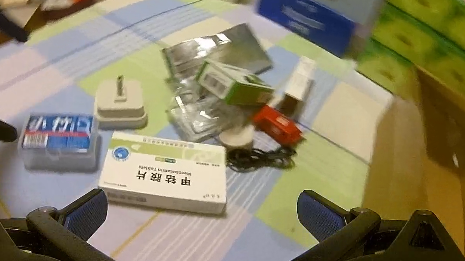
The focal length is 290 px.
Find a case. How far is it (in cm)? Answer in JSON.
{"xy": [59, 141], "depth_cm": 27.2}
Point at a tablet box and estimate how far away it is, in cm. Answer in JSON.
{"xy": [164, 175], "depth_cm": 27.2}
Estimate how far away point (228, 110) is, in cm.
35.5
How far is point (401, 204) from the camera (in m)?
0.20
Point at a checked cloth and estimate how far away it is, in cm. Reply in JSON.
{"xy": [55, 56], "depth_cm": 42.4}
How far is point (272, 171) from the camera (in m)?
0.33
